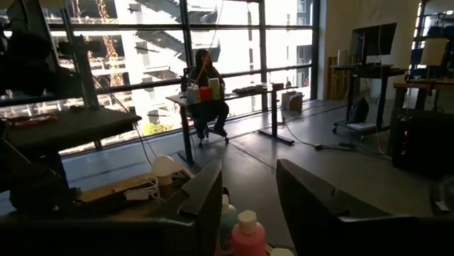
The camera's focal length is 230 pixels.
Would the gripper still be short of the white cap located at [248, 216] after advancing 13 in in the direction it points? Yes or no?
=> No
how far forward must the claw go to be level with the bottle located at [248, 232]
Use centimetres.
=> 15.5 cm
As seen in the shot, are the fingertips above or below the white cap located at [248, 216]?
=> Above
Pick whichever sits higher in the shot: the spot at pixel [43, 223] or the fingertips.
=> The fingertips
